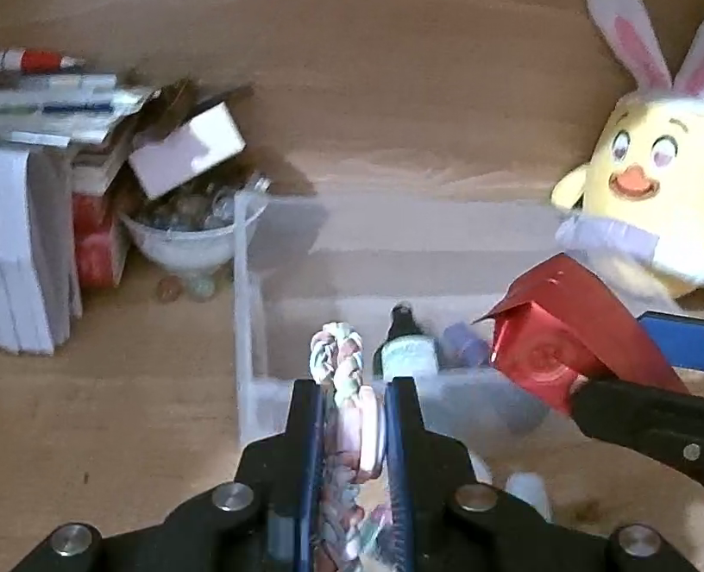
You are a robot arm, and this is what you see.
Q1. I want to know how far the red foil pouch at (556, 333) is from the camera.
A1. 141 mm

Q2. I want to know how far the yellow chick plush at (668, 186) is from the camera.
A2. 351 mm

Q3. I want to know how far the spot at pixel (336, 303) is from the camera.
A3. 371 mm

